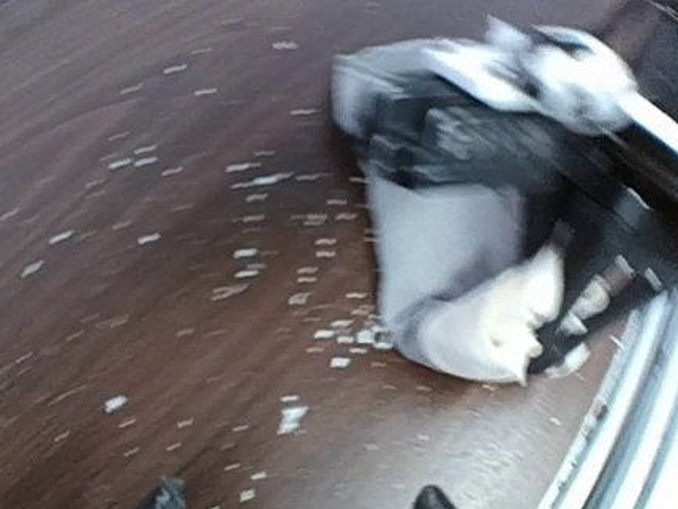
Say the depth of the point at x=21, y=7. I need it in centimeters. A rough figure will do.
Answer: 28
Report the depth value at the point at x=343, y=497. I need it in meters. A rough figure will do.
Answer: 0.18
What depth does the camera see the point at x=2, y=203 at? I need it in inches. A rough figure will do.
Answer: 8
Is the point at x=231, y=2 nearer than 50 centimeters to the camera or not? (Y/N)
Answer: Y
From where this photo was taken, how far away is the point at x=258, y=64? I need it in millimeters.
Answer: 287
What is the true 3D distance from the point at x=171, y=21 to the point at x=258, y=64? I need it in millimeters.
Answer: 67
